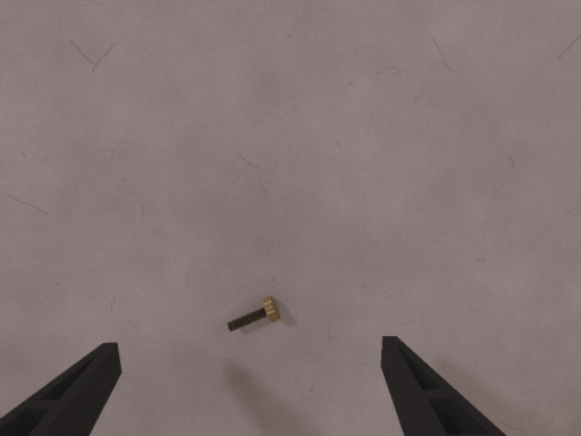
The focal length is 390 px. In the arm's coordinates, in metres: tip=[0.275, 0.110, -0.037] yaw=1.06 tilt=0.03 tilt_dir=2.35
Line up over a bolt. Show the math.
Bolt: pixel (257, 313)
Spot straight below the gripper: (257, 298)
Error right in the image ~ 0.000 m
Error up in the image ~ -0.004 m
Image right, in the arm's axes = (cos(yaw), sin(yaw)) = (cos(1.06), sin(1.06)) = (0.489, 0.872)
Image up, in the arm's axes = (-sin(yaw), cos(yaw)) = (-0.872, 0.489)
Move = error right * image right + error up * image up = 0.000 * (0.489, 0.872) + (-0.004) * (-0.872, 0.489) = (0.003, -0.002) m
Goal = tip + move = (0.275, 0.110) + (0.003, -0.002) = (0.278, 0.108) m
Distance to move = sqrt(0.003**2 + (-0.002)**2) = 0.004 m
Lined up before moving (within 0.02 m)? 0.004 < 0.02, so yes
